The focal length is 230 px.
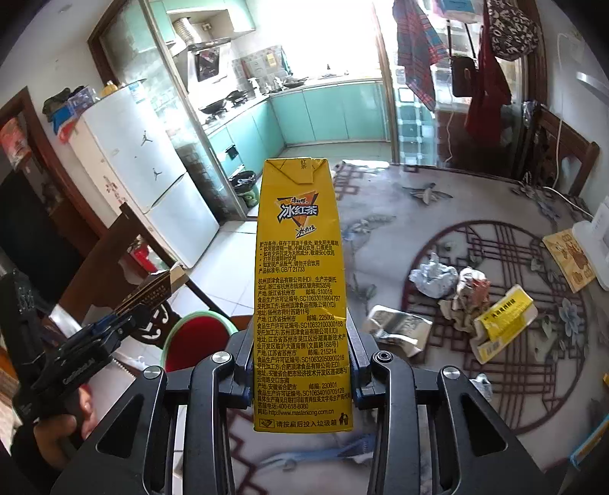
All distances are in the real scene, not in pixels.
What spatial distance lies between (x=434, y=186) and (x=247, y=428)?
2.158 feet

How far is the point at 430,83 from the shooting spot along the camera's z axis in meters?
0.66

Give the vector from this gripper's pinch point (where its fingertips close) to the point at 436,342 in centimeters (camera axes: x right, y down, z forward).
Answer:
(20.3, 10.3, 15.9)

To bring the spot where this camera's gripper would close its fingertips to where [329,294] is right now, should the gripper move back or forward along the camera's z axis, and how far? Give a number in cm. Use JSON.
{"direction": "back", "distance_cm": 4.1}

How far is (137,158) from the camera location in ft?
3.83

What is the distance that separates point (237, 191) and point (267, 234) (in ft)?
6.49

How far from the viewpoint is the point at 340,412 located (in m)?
0.07

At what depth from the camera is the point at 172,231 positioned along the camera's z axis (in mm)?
1546

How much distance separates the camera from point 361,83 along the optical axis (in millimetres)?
1890

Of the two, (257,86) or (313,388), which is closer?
(313,388)

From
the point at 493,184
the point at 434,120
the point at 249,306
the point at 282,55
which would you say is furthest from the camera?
the point at 282,55

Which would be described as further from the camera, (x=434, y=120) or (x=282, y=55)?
(x=282, y=55)

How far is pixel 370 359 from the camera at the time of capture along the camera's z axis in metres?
0.08

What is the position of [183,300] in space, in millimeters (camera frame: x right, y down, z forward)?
(-864, 379, 1545)

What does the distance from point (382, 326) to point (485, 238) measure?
1.017 feet

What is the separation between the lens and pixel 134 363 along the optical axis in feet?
1.73

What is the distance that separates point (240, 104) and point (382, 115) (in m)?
1.57

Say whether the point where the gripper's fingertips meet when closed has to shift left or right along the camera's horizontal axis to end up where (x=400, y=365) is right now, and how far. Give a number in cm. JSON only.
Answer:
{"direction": "right", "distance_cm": 3.4}

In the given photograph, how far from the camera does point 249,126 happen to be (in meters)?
2.17

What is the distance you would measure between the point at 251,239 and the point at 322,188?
172.9 cm

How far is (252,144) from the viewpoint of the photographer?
2282 millimetres

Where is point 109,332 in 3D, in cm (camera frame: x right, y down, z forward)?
(-15.5, 6.8, 13.3)

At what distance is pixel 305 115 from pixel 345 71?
763mm

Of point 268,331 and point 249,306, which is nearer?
point 268,331

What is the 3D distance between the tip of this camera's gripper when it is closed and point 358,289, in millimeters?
283

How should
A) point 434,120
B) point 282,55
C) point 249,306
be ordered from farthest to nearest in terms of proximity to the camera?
point 282,55
point 249,306
point 434,120

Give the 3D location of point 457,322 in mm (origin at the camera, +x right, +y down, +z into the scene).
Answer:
(235, 108, 279)
